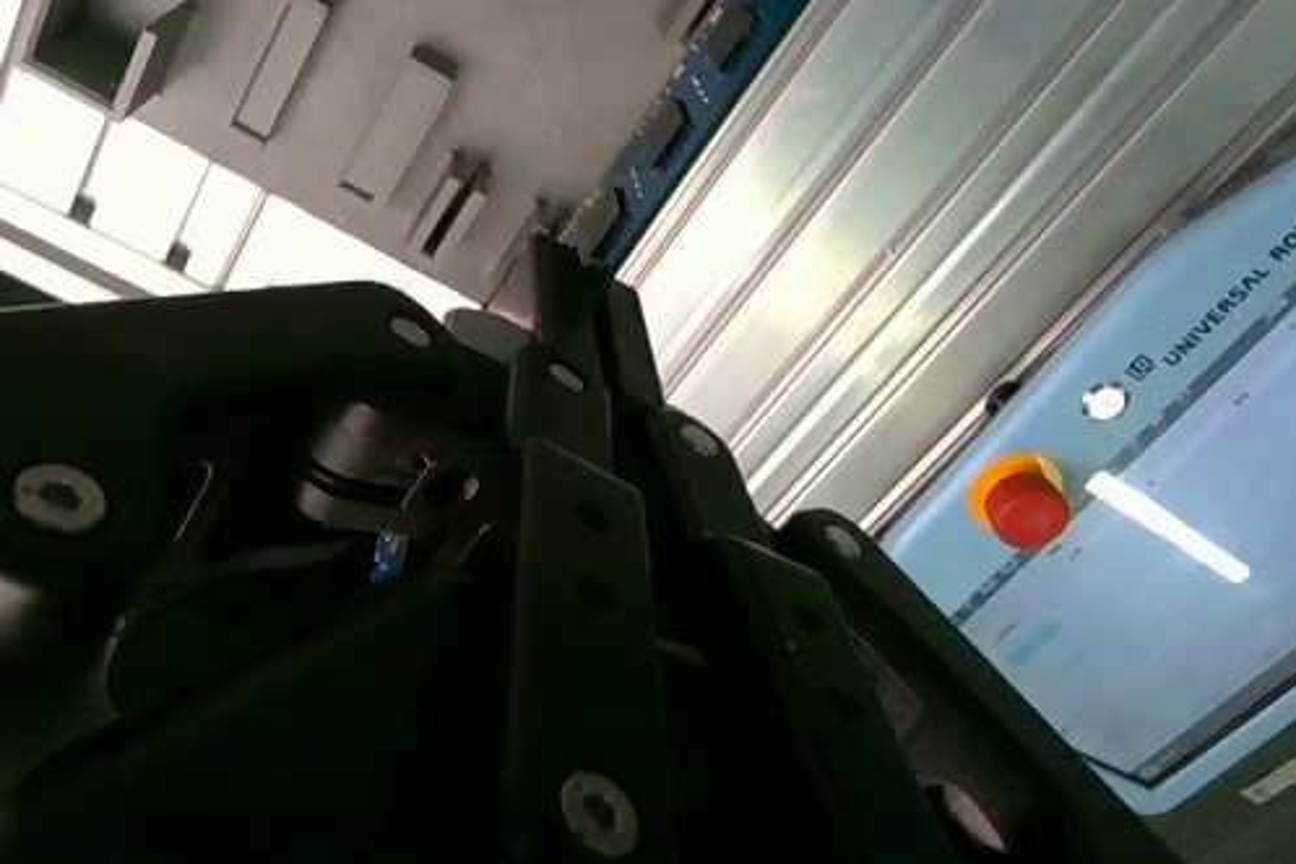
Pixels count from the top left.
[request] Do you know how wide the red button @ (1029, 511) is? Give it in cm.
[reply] For the red button @ (1029, 511), the width is 2.8 cm.
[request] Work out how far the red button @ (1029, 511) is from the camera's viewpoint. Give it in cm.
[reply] The red button @ (1029, 511) sits 39.3 cm from the camera.
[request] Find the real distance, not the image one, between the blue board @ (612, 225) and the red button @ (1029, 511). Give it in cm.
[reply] Measured in 3D, the distance from the blue board @ (612, 225) to the red button @ (1029, 511) is 30.2 cm.
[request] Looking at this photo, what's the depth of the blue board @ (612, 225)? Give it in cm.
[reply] The blue board @ (612, 225) appears at a camera distance of 16.8 cm.
